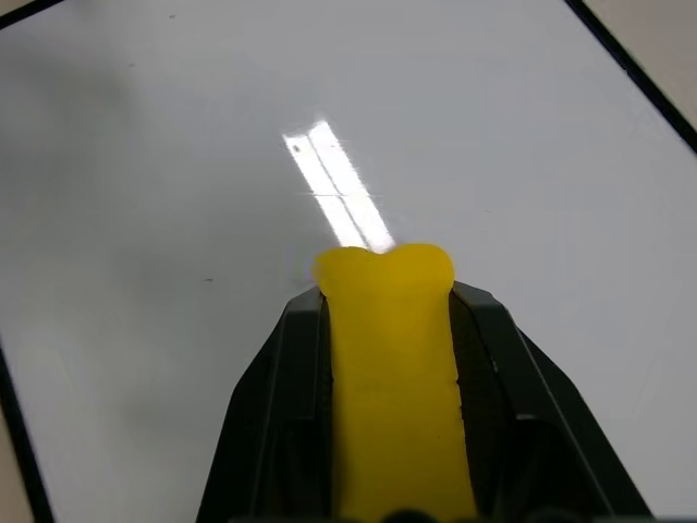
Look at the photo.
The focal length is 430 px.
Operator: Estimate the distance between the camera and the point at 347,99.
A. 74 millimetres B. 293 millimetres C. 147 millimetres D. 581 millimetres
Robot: C. 147 millimetres
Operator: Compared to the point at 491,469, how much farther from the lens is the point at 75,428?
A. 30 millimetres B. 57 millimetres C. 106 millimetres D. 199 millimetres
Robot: B. 57 millimetres
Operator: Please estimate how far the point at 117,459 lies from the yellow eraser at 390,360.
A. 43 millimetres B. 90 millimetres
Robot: B. 90 millimetres
